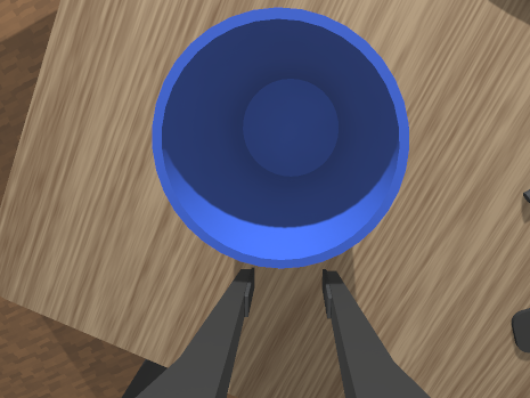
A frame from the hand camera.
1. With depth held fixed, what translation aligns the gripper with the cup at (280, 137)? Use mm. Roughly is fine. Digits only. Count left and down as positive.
[+4, -48]
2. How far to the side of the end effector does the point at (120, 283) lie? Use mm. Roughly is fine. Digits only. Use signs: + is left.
+99
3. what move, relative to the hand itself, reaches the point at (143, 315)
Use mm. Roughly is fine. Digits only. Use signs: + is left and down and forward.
[+88, +57, +82]
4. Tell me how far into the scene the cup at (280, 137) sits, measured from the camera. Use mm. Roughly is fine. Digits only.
221
